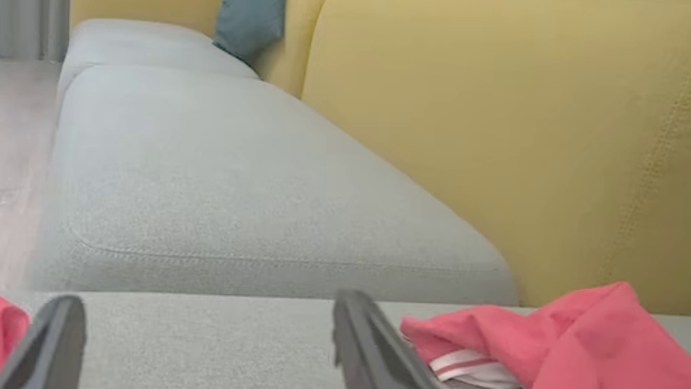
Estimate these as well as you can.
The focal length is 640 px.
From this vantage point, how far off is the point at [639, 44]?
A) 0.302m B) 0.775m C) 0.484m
B
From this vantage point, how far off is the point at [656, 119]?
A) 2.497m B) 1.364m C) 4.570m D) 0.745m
D
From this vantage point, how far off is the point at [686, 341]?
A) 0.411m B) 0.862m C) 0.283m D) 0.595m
D
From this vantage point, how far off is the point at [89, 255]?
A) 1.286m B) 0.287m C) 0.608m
C
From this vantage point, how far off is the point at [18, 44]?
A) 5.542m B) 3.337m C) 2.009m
B
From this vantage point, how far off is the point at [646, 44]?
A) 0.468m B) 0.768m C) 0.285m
B
